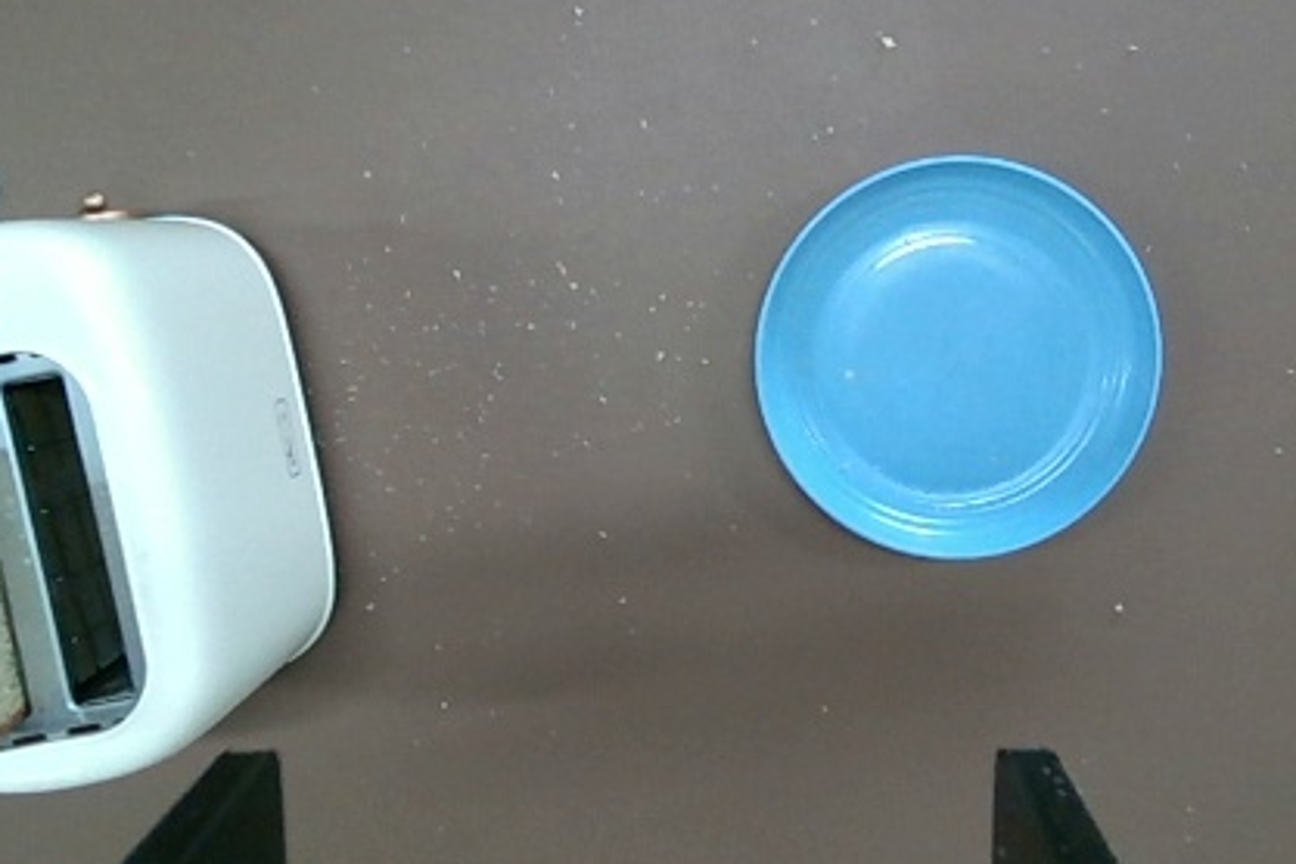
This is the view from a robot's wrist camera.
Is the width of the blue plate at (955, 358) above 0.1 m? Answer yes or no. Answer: yes
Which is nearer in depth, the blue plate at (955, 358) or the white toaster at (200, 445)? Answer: the white toaster
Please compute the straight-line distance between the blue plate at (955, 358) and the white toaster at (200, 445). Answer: 35.0 cm
